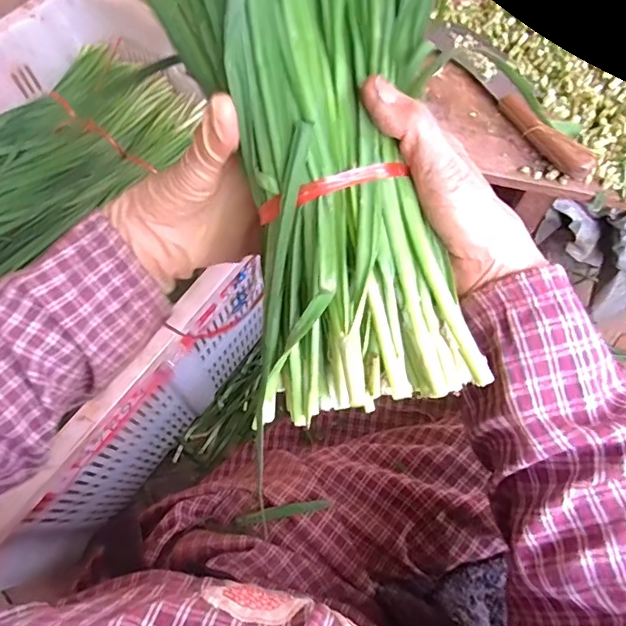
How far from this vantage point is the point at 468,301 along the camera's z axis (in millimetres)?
260

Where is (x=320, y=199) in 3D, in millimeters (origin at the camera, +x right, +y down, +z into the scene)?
(3, -53, 231)

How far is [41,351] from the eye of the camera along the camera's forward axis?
28.5 cm

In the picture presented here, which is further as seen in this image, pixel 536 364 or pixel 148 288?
pixel 148 288

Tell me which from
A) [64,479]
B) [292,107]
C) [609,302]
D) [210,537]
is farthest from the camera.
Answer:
[609,302]

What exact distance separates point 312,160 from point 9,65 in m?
0.648

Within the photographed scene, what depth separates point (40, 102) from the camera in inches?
27.57

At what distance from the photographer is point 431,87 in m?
0.569

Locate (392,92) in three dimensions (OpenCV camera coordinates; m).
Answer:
(0.037, -0.102, 0.230)

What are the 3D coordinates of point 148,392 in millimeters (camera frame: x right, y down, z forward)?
(-177, 86, 535)

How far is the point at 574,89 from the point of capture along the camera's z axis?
537 millimetres

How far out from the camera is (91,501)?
0.581m

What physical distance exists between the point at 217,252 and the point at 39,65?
0.578 meters

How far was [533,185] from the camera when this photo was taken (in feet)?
1.695

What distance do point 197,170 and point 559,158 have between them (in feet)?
1.301

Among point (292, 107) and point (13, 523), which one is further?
point (13, 523)

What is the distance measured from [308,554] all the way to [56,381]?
211 mm

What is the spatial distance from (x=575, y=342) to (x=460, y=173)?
0.097m

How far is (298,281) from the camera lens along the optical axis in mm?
232

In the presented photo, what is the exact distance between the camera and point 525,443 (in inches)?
9.25

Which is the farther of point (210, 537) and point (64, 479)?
point (64, 479)

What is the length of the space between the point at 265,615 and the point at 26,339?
7.65 inches

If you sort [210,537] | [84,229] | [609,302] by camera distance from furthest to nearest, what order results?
[609,302] > [210,537] > [84,229]
